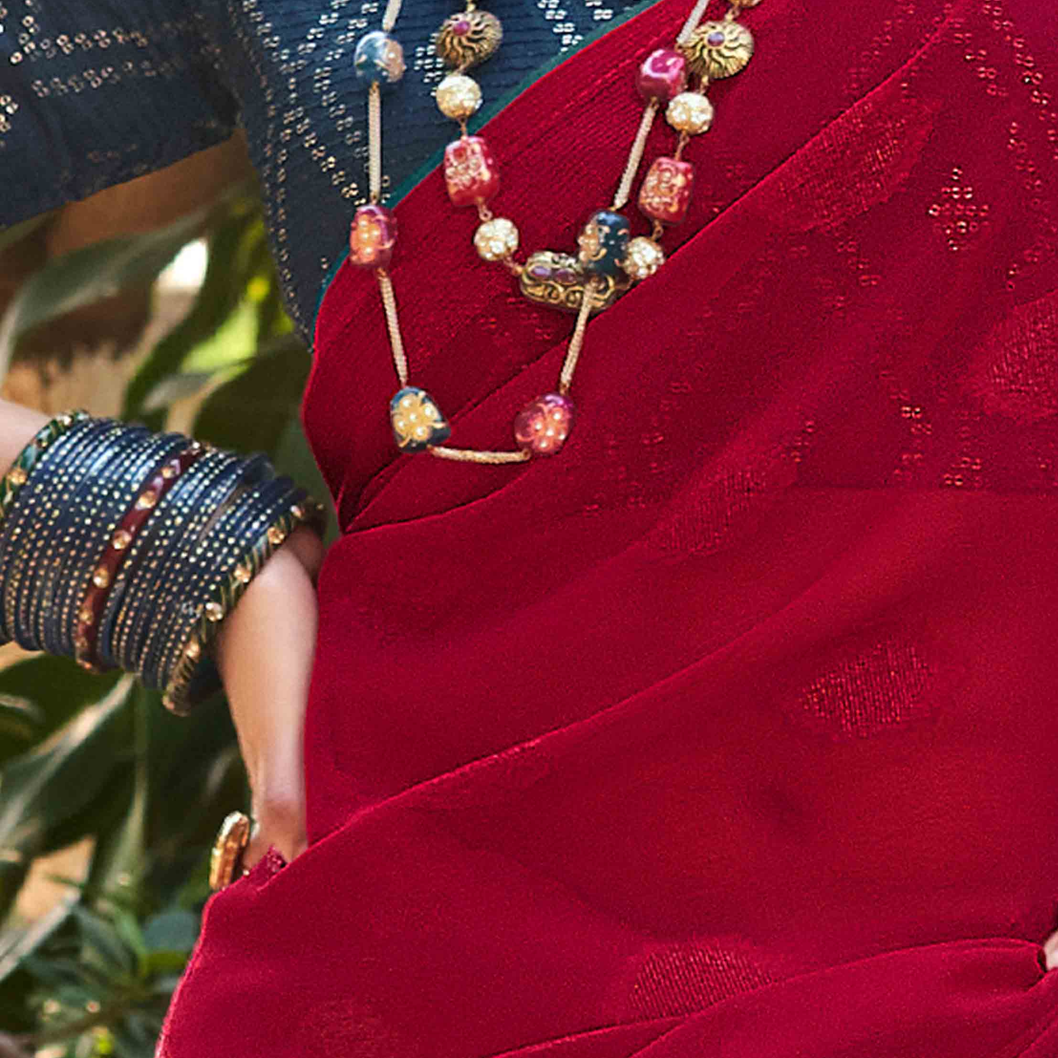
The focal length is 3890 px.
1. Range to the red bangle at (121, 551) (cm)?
Roughly 116.8cm from the viewpoint.
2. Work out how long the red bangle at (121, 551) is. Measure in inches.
Maybe 2.9in.
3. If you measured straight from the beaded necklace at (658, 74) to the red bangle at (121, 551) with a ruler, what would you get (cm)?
I get 22.0cm.
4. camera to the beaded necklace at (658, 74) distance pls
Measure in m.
Maybe 1.105m.
